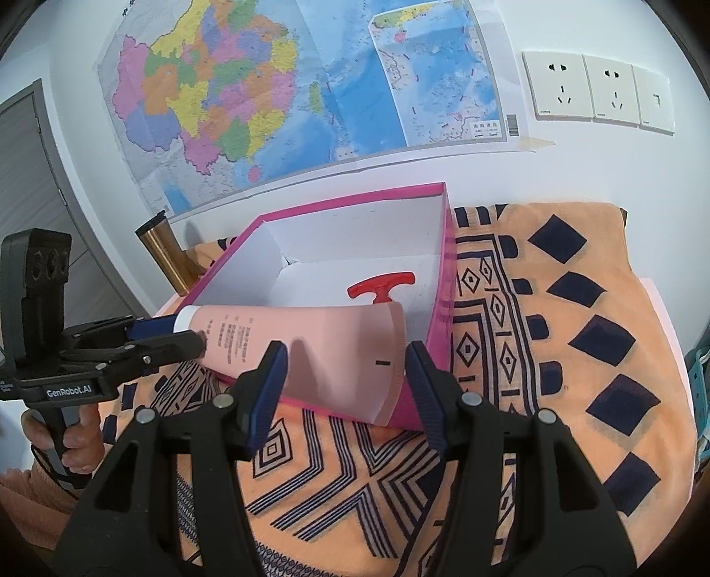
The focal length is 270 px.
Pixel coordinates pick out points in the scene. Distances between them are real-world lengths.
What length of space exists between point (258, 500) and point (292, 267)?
14.11 inches

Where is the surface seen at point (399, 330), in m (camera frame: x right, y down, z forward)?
(0.025, 0.024, 0.123)

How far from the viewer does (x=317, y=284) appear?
40.0cm

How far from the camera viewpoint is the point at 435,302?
0.162 metres

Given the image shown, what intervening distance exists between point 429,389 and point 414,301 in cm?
23.3

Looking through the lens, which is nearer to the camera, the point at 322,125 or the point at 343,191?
the point at 322,125

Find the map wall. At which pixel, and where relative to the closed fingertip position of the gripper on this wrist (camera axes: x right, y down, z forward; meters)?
(310, 79), offset (-0.047, -0.310, 0.170)

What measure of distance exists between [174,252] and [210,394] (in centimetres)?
37.1

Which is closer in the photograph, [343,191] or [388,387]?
[388,387]

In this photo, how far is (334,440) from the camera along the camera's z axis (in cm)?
21.3

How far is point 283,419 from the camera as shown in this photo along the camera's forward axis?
9.62 inches

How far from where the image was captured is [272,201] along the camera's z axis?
0.473 meters

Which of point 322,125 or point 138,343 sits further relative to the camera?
point 322,125

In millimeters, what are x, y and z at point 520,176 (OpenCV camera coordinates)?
(225, -130, 278)

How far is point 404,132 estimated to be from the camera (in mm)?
309

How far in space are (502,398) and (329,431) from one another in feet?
0.512

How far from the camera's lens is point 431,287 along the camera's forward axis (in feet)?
1.034

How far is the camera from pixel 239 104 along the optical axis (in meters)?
0.358
